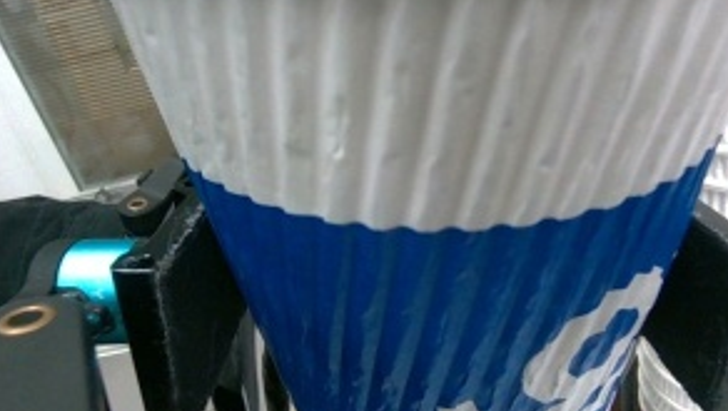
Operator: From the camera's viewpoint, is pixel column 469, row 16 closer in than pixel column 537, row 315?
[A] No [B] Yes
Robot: B
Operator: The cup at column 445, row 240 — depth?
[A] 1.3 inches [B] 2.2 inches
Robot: B
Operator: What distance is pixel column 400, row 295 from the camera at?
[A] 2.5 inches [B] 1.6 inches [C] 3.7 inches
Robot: A
